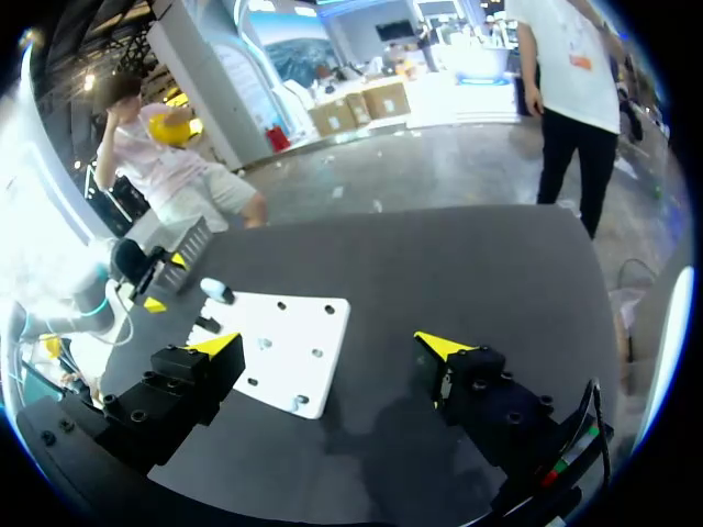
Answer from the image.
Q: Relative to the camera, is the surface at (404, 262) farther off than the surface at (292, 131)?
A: no
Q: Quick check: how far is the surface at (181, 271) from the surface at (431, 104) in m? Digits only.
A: 3.32
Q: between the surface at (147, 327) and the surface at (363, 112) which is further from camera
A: surface at (363, 112)
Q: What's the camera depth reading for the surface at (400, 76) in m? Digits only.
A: 2.80
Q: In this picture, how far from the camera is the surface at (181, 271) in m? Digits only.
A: 0.51
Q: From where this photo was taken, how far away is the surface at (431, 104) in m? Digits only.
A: 2.47
